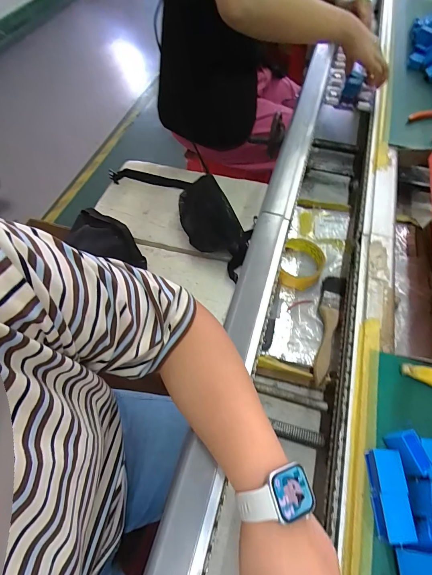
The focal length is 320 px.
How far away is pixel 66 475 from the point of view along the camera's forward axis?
24.1 centimetres

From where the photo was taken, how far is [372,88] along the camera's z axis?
68.4 centimetres

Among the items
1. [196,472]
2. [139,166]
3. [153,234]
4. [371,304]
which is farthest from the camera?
[139,166]

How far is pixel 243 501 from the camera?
0.833ft

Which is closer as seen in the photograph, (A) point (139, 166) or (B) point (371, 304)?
(B) point (371, 304)

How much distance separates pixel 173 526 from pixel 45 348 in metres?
0.209

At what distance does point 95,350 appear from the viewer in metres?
0.281

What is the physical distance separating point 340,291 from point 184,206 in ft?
1.413

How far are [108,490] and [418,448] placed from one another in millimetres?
322

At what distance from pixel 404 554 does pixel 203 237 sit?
0.612m

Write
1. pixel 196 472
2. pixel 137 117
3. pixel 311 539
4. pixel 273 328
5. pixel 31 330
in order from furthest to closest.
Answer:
pixel 137 117 > pixel 273 328 > pixel 196 472 > pixel 311 539 > pixel 31 330

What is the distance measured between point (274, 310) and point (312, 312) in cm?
6.4

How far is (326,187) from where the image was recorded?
27.63 inches

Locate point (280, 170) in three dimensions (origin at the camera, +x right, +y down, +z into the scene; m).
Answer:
(0.112, -0.203, 0.554)

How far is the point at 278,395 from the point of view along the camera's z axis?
0.435m

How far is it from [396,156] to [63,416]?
2.168 ft

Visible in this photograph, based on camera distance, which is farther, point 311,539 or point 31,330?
point 311,539

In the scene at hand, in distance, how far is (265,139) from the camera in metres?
0.827

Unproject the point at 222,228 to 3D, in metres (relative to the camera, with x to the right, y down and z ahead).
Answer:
(0.015, -0.135, 0.728)

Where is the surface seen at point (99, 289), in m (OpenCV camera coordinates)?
(-0.096, 0.002, 0.263)

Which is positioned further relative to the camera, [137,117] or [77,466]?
[137,117]

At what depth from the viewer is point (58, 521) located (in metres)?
0.231

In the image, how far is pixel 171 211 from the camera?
81.2cm
